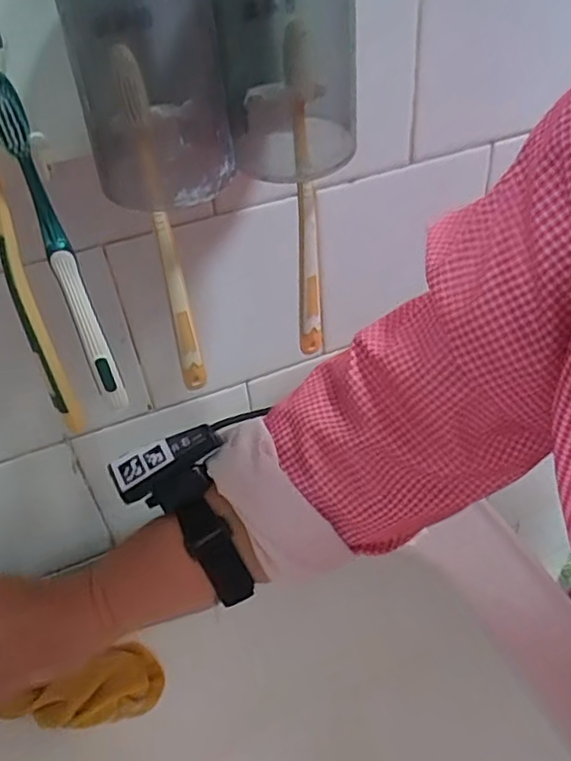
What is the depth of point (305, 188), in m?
0.316
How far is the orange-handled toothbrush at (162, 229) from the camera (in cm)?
30.1
